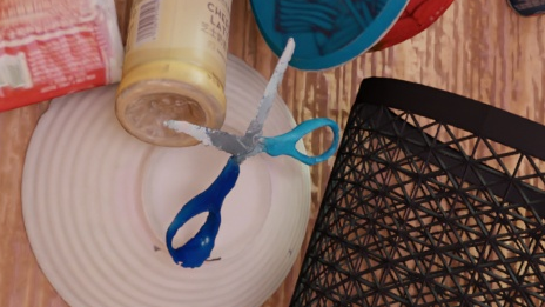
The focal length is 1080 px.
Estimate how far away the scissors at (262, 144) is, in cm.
55.0
